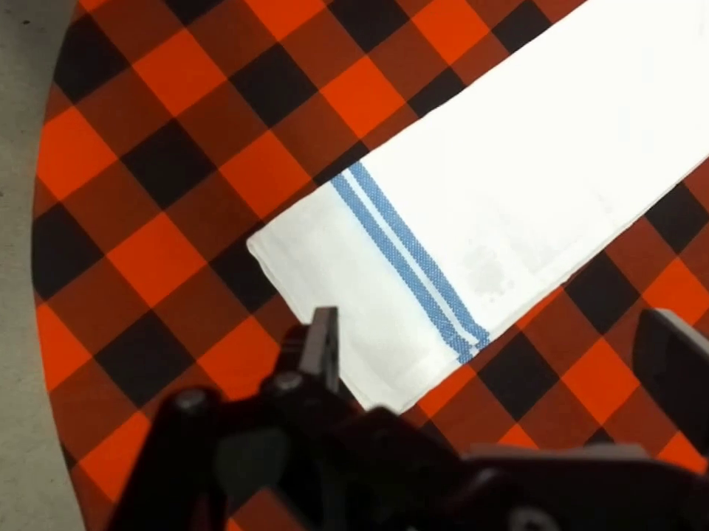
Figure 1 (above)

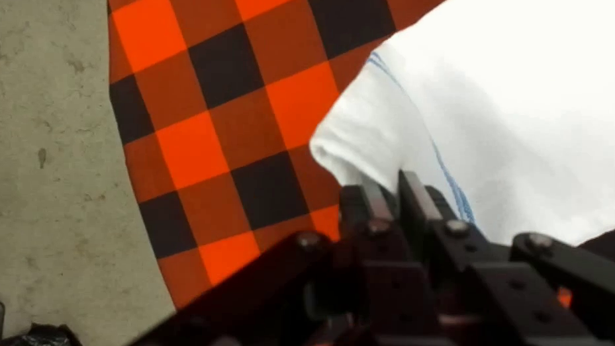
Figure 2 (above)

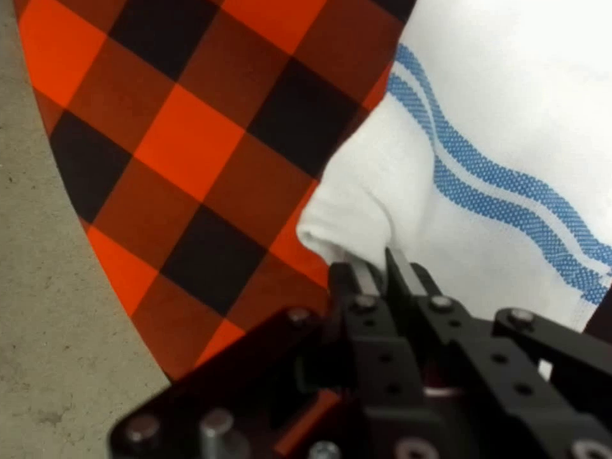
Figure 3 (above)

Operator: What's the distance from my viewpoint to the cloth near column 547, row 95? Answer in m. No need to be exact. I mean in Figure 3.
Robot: 0.17 m
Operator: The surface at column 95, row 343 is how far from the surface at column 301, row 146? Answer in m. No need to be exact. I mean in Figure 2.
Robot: 1.24 m
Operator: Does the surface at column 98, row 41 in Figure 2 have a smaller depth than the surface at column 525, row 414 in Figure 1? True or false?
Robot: False
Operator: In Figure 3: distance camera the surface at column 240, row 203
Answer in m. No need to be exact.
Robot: 0.22 m
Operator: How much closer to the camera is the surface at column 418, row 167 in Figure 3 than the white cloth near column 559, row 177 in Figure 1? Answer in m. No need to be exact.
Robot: 0.18 m
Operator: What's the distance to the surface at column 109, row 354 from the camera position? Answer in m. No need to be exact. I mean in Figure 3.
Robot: 0.99 m
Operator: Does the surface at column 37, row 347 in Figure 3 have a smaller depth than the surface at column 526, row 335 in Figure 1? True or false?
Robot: False
